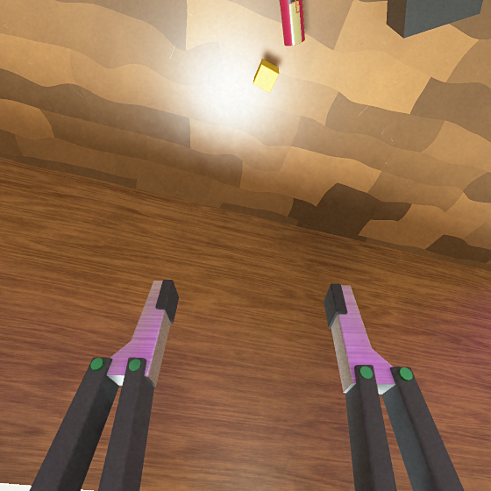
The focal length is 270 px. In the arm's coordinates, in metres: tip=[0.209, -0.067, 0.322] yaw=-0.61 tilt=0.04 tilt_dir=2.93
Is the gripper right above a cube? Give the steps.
Cube: at (266, 75)
Where the gripper would land: (264, 89)
Gap right in the image: about 0.001 m
Gap up in the image: about 0.021 m
Image right, in the arm's axes = (cos(yaw), sin(yaw)) = (cos(-0.61), sin(-0.61)) = (0.820, -0.573)
Image up, in the arm's axes = (-sin(yaw), cos(yaw)) = (0.573, 0.820)
Move = gap right * image right + gap up * image up = 0.001 * (0.820, -0.573) + 0.021 * (0.573, 0.820) = (0.013, 0.017) m
New position = tip + move = (0.209, -0.067) + (0.013, 0.017) = (0.222, -0.050) m
Length of the move = sqrt(0.013^2 + 0.017^2) = 0.021 m
Lined up (within 0.02 m)? 0.021 >= 0.02, so no
